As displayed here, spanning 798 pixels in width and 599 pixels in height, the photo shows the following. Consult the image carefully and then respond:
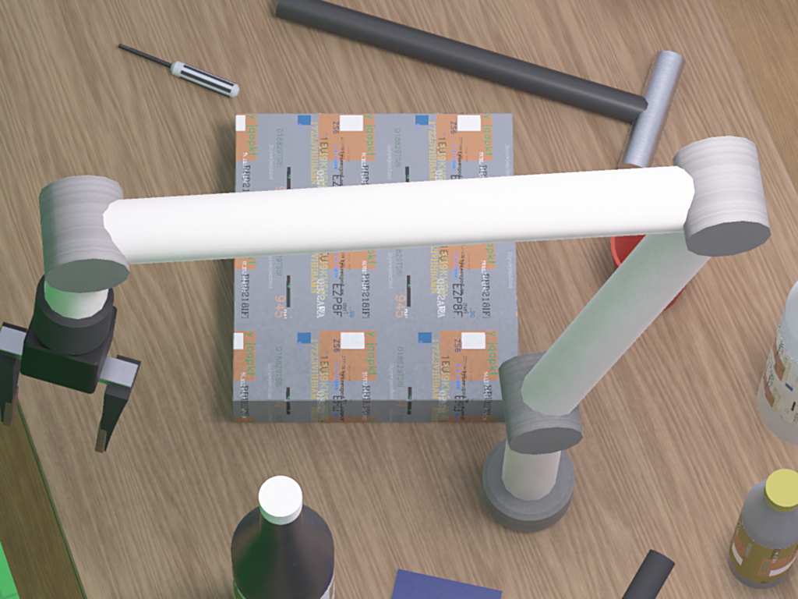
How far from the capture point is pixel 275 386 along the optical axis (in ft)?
8.678

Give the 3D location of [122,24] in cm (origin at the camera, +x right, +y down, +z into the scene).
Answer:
(-23.3, -23.2, 282.5)

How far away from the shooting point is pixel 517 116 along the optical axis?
110.16 inches

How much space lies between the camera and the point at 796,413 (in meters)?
2.631

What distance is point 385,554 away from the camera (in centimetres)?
264.5

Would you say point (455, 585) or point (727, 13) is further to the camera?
point (727, 13)

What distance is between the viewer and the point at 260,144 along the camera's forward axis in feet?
8.949

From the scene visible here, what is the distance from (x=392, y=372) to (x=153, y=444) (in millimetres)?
202

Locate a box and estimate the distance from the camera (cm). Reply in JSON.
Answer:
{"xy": [372, 303], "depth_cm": 267.4}

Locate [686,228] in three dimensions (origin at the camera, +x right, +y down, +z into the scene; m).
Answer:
(0.186, -0.046, 2.168)

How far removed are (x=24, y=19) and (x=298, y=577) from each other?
0.643 meters

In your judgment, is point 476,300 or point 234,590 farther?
point 476,300

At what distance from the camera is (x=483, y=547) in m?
2.648

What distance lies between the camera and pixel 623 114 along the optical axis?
277.9 cm

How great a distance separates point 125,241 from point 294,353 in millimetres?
469

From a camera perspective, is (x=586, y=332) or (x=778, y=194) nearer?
(x=586, y=332)

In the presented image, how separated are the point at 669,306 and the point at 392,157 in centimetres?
25.6

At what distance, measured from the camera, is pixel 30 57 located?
281.1cm
